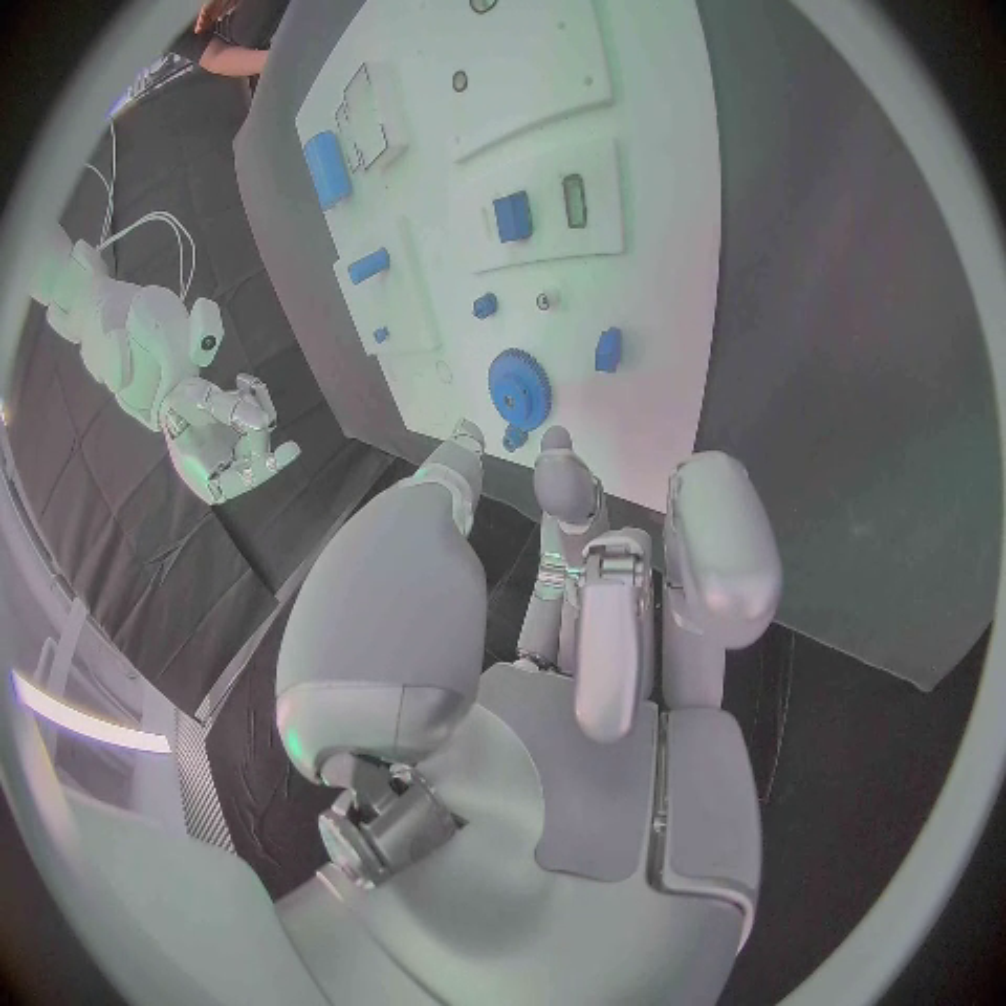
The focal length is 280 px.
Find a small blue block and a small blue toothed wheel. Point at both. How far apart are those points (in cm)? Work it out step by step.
Small blue block: at (512, 210), depth ≈ 13.1 cm
Small blue toothed wheel: at (518, 386), depth ≈ 21.3 cm
Difference in the image plane ≈ 6.2 cm
Depth difference = 21.3 - 13.1 = 8.2 cm
Total distance = sqrt(difference in the image plane^2 + depth difference^2) = sqrt(6.2^2 + 8.2^2) = 10.3 cm
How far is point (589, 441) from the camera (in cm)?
22.2
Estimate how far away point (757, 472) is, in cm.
15.0
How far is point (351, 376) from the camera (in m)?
0.437
